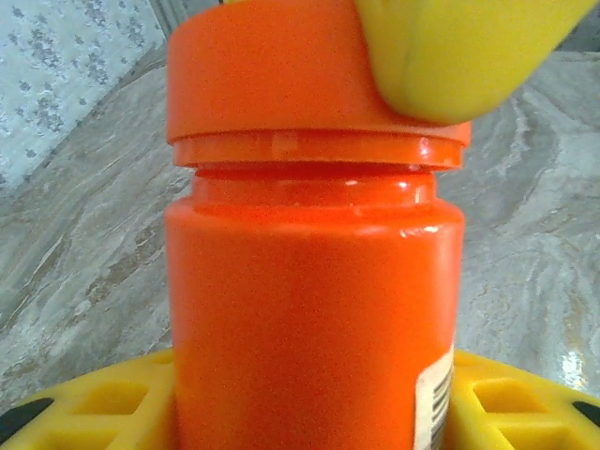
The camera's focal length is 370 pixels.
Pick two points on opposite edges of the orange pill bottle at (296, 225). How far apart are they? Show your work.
Physical size ≈ 4.5 cm
Endpoints: (166, 225), (463, 225)
Size in the image = 463 − 166 = 297 px
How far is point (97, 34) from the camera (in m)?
0.57
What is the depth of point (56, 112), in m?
0.52
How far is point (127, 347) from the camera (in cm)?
32.6
